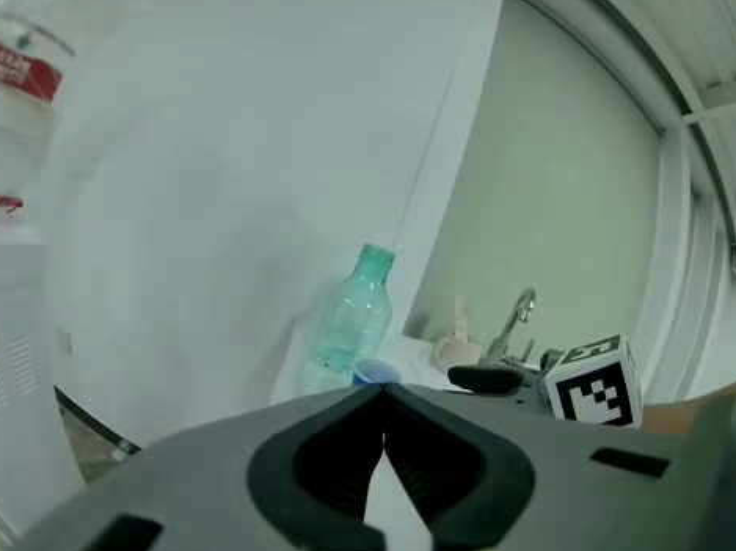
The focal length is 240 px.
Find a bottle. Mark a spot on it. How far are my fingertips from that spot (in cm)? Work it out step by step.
Where the fingertips would meet: pixel (396, 377), depth ≈ 11.0 cm
Bottle: pixel (357, 310), depth ≈ 40.6 cm
Ahead = object depth - fingertip depth = 40.6 - 11.0 = 29.6 cm
Right of the fingertips ≈ -4.8 cm
Down from the fingertips ≈ 2.0 cm
Straight-line distance = sqrt(ahead^2 + right^2 + down^2) = sqrt(29.6^2 + (-4.8)^2 + 2.0^2) = 30.1 cm
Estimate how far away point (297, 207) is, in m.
0.521
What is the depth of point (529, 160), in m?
0.779
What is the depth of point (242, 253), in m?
0.512
